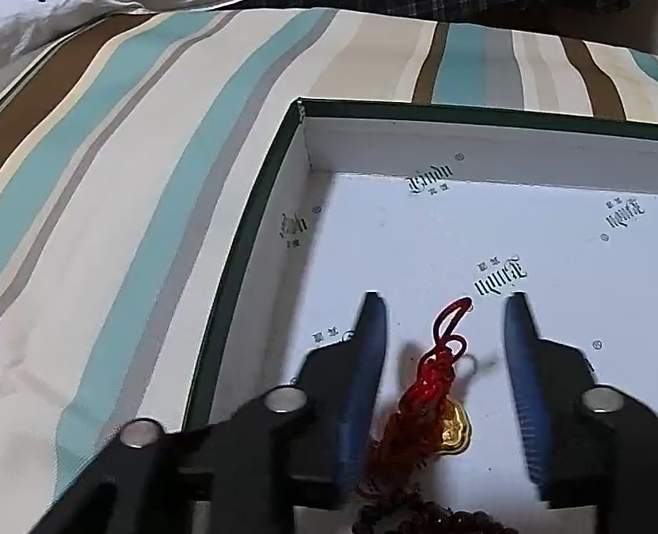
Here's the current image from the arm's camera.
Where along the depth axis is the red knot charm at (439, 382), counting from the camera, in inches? 4.9 in.
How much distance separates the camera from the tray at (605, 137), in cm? 14.9 cm.
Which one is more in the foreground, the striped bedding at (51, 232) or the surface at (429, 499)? The surface at (429, 499).
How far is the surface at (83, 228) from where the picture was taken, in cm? 19.0 cm.
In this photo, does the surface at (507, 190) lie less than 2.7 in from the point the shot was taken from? No.
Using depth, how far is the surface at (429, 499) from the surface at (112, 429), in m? 0.100 m.
